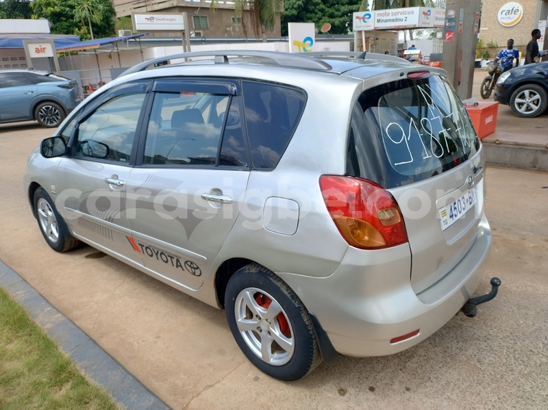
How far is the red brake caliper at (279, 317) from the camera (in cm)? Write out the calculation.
Opposite edges: (255, 293), (290, 336)
Physical span ≈ 28.7 cm
Span in pixels = √((290 - 255)² + (336 - 293)²) = 55 px
Focal length ≈ 400 px
Distance from the camera = focal length × physical span / span in pixels = 400 × 28.7 / 55 = 208.7 cm
